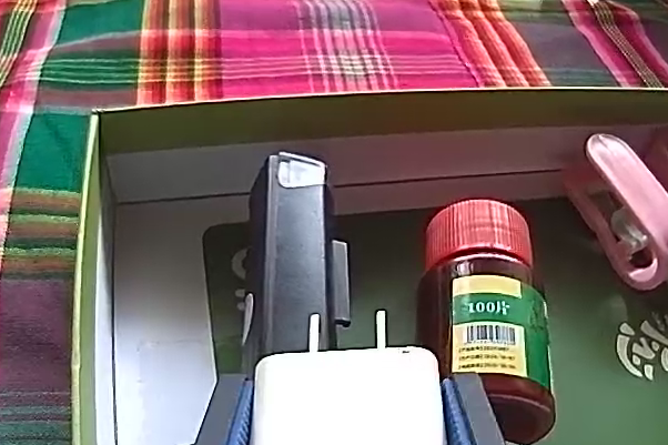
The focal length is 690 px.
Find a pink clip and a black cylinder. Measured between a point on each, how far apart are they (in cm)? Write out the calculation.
Pink clip: pixel (640, 213), depth: about 18.2 cm
Black cylinder: pixel (296, 241), depth: about 15.6 cm
Gap in the image plane: about 9.5 cm
Depth gap = 18.2 - 15.6 = 2.6 cm
Total distance = sqrt(gap in the image plane^2 + depth gap^2) = sqrt(9.5^2 + 2.6^2) = 9.8 cm
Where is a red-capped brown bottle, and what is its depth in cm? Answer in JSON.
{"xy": [491, 319], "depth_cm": 14.2}
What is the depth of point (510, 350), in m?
0.136
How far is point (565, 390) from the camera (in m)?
0.167
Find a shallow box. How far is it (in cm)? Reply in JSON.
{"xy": [435, 113], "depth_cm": 19.2}
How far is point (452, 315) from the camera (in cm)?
14.5
